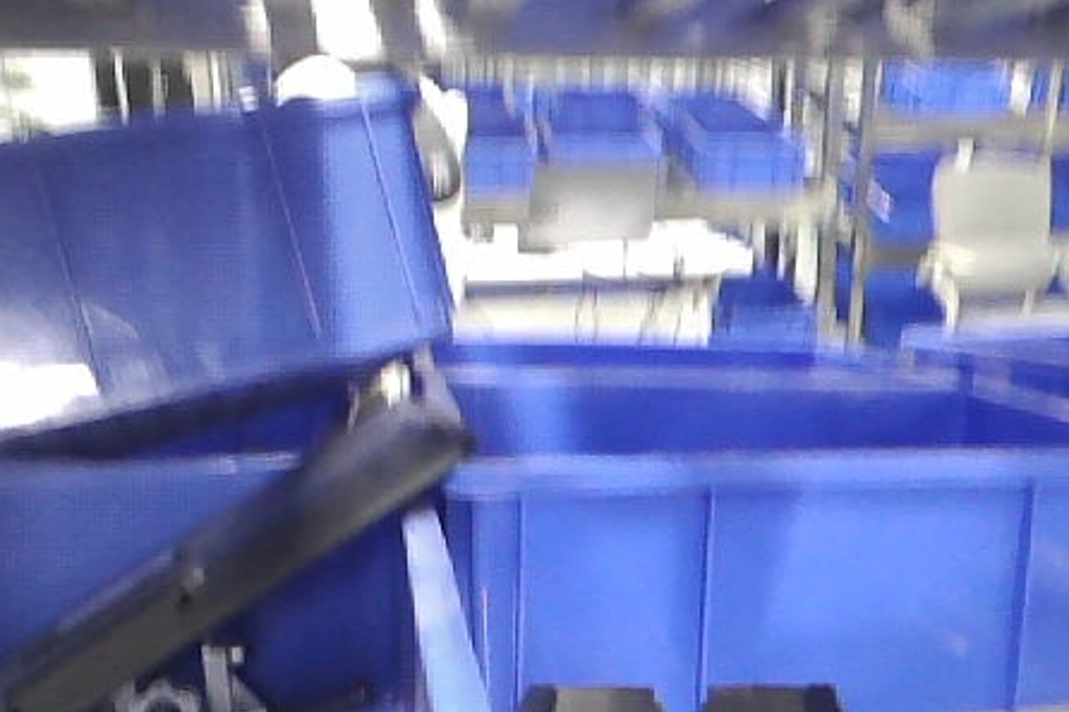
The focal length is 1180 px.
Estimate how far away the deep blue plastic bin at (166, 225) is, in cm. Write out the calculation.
Actual size ≈ 18.1 cm
Endpoints: (152, 121), (193, 408)
Size in the image = √((193 - 152)² + (408 - 121)²) = 290 px
Distance from the camera = focal length × actual size / size in the image = 1180 × 18.1 / 290 = 73.6 cm
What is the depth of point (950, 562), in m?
0.675
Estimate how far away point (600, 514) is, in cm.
62.3
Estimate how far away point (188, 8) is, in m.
0.991
